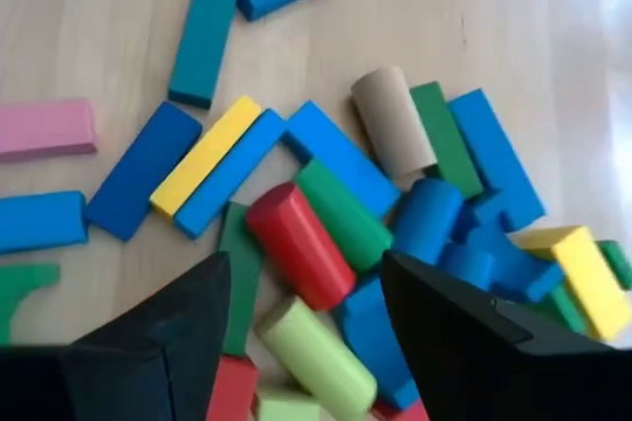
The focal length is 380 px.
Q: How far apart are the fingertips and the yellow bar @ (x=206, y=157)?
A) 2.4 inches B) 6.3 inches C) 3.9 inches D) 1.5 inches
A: C
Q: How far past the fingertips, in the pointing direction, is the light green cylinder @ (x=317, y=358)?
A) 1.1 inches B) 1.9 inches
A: B
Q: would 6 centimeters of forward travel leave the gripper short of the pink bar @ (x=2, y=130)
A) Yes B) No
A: A
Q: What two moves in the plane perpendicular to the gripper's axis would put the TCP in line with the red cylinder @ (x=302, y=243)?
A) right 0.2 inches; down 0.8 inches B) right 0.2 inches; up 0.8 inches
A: A
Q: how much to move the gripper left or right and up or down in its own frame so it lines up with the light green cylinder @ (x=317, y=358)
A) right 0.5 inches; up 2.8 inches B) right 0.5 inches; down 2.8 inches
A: B
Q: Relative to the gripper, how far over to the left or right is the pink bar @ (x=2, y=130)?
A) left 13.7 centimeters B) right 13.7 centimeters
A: A
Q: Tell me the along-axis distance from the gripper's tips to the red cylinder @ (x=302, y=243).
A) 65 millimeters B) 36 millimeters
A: A
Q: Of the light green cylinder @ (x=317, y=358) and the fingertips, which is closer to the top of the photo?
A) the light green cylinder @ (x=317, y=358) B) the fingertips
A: B
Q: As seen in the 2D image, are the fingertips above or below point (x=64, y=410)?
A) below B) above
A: B
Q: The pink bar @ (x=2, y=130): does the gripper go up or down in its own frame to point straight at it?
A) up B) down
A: A
